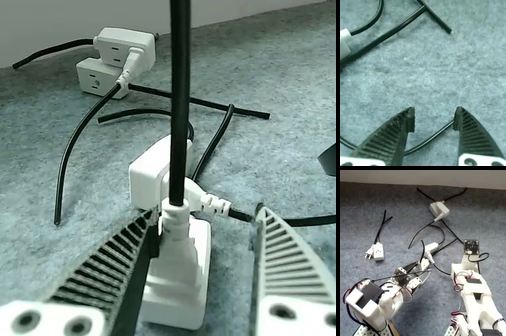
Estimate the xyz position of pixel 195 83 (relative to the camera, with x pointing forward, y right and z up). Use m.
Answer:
(0.326, 0.029, 0.087)

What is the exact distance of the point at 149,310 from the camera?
0.433ft

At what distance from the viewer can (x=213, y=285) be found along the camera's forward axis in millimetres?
152

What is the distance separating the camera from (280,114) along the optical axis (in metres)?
0.268

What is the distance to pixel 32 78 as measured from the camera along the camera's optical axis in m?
0.355

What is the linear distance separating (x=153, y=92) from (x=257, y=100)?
0.318 ft

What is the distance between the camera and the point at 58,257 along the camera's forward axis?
0.552 feet

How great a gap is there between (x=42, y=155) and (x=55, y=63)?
0.188m

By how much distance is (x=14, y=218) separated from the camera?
0.631ft

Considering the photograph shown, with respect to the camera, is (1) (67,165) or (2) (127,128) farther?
(2) (127,128)

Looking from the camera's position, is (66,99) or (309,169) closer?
(309,169)

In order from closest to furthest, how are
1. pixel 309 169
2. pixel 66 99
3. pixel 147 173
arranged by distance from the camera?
pixel 147 173 → pixel 309 169 → pixel 66 99

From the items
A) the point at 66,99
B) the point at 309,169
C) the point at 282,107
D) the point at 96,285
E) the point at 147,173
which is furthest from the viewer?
the point at 66,99

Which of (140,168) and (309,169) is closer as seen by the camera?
(140,168)

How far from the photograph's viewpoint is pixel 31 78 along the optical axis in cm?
35.5

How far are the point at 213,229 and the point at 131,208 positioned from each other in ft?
0.169

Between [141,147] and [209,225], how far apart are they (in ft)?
0.333

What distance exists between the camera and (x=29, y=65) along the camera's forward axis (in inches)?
15.11

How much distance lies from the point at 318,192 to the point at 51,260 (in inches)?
6.30

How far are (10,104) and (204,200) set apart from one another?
0.780 ft

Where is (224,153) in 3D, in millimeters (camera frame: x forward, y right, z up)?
(231, 42, 11)

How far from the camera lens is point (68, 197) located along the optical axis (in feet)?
0.671

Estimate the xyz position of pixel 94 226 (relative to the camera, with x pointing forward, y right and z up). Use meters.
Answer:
(0.183, -0.042, -0.034)
